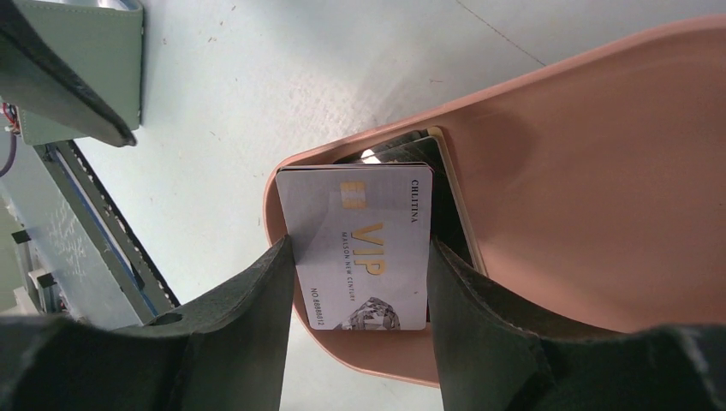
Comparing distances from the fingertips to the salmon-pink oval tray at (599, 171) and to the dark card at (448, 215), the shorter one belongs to the dark card.
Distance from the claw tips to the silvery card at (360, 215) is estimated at 18 mm.
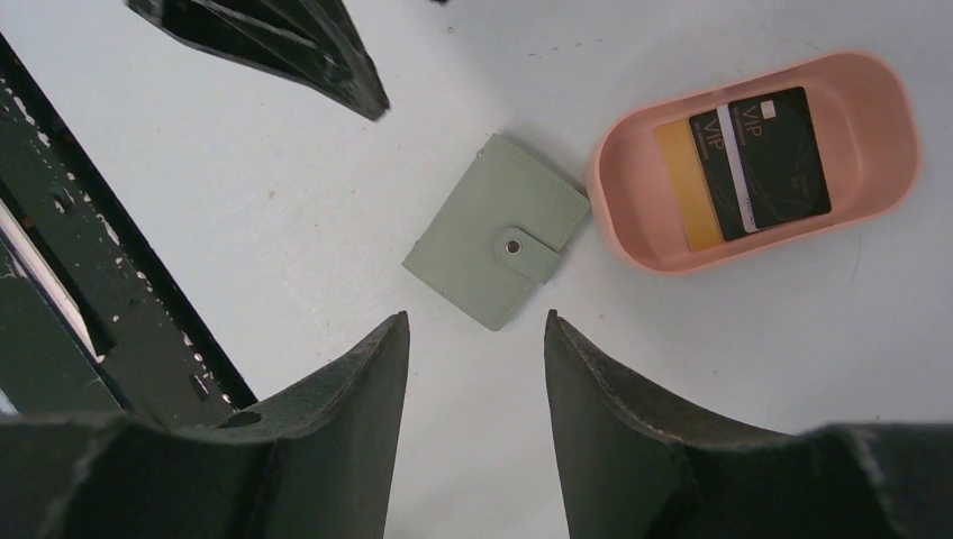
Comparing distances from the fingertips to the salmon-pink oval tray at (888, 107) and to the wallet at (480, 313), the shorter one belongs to the wallet.
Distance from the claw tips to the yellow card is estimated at 226 mm.
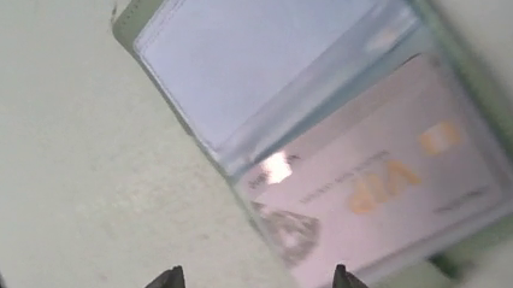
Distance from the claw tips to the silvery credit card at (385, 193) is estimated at 60 mm.
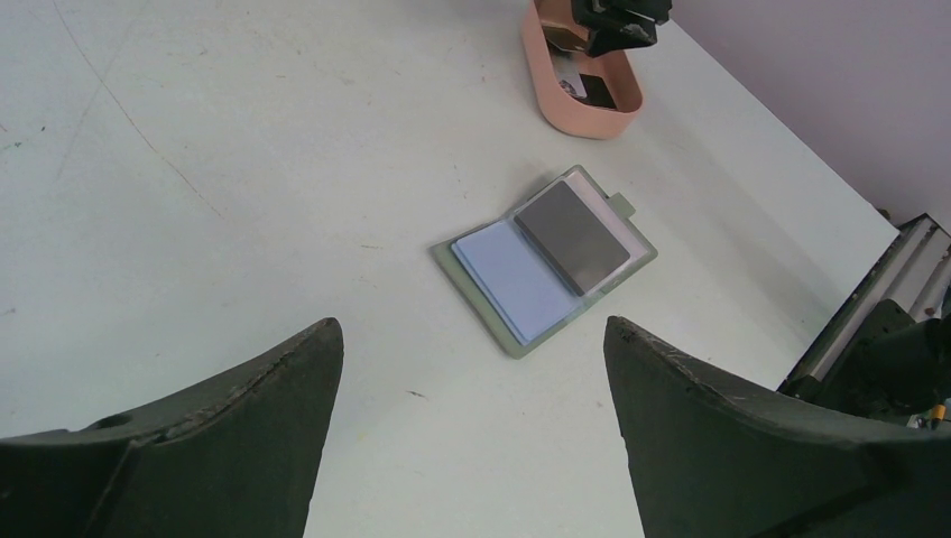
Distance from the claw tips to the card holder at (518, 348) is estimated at 203 mm.
